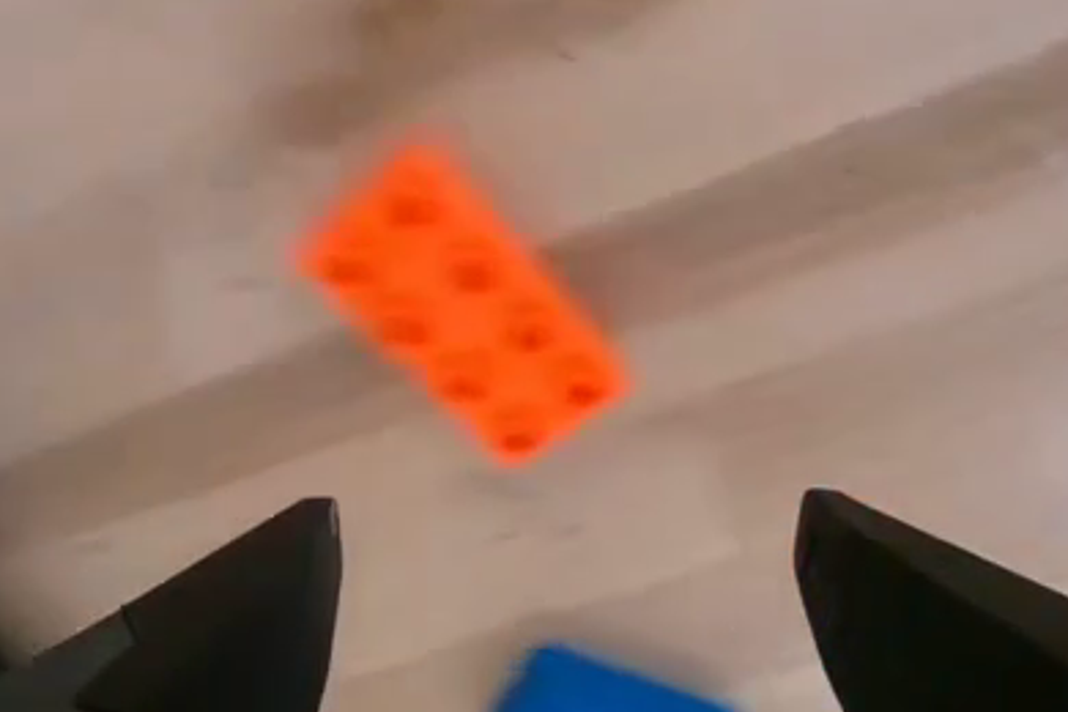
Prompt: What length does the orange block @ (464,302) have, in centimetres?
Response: 6.8

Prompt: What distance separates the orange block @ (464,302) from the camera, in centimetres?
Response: 17.3

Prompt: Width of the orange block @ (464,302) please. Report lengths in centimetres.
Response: 3.6

